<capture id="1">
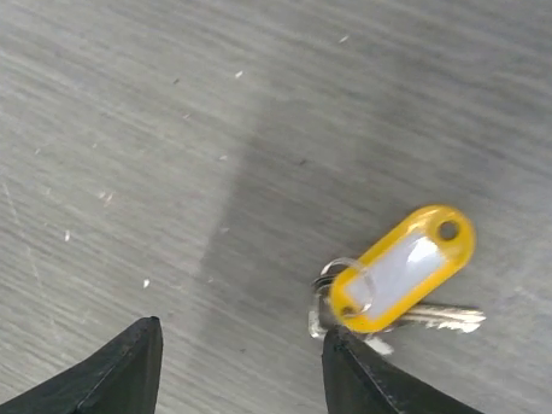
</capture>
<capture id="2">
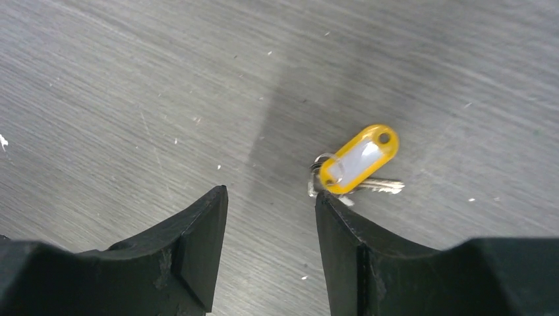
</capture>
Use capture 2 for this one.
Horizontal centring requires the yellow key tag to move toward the left.
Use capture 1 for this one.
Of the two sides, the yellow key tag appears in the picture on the right.
